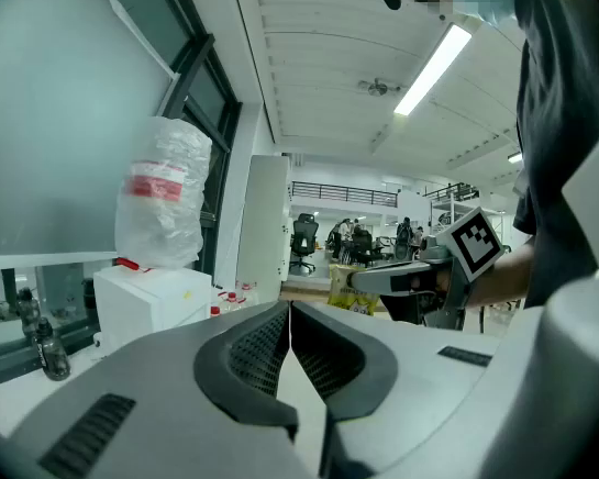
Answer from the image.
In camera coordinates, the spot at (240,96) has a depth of 1.6m.
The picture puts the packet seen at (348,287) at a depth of 0.2m.
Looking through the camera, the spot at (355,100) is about 1.8m away.
